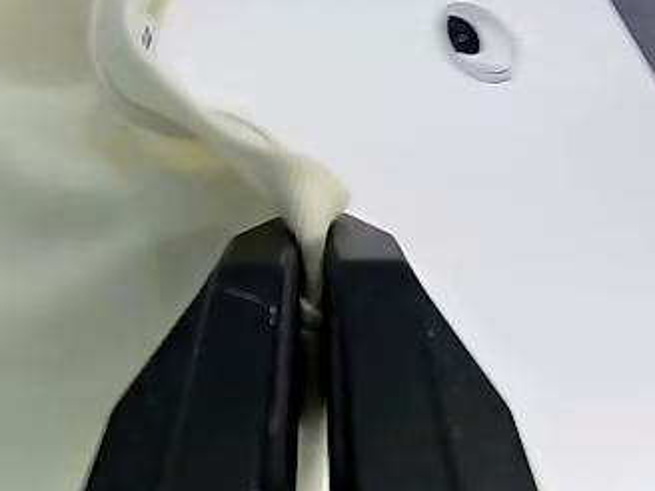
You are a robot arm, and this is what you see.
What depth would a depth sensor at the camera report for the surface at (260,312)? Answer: It's about 6.9 centimetres away.
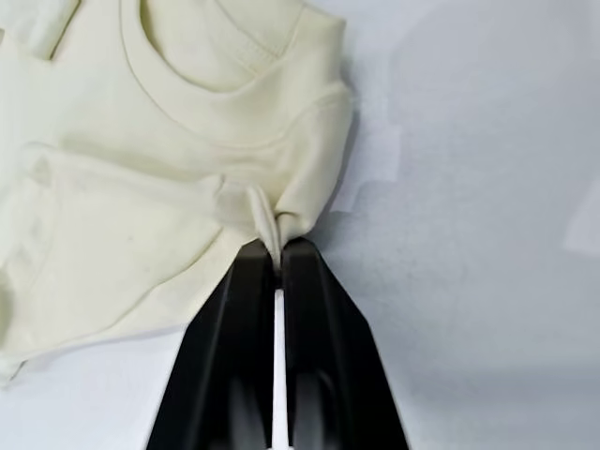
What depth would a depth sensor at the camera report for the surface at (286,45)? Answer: It's about 9.3 centimetres away.
